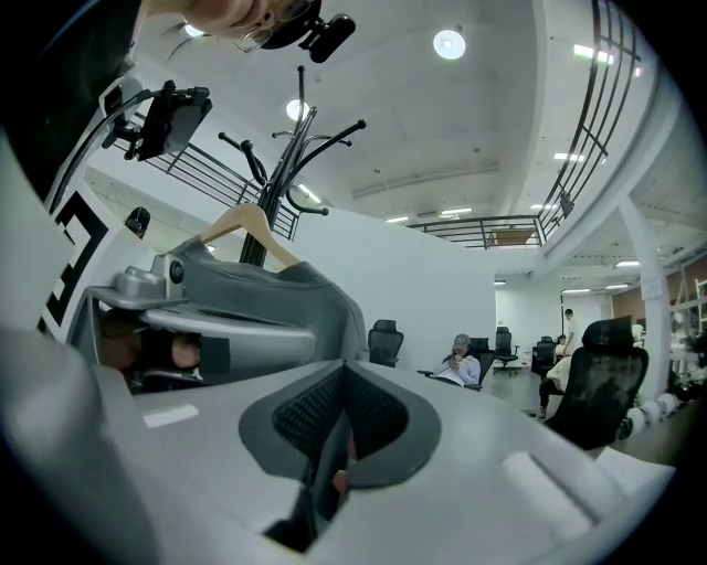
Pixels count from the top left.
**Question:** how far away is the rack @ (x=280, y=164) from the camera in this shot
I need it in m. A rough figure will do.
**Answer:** Its depth is about 0.34 meters.

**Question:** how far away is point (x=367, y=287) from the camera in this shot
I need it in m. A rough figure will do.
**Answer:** Its depth is about 2.50 meters.

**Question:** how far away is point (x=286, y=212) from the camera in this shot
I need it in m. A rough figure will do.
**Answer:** Its depth is about 4.01 meters.

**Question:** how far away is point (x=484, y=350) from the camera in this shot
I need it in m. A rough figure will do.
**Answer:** Its depth is about 1.45 meters.

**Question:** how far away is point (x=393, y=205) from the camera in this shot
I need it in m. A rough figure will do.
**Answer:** Its depth is about 6.12 meters.

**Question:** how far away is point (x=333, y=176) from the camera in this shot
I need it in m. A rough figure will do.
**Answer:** Its depth is about 5.07 meters.

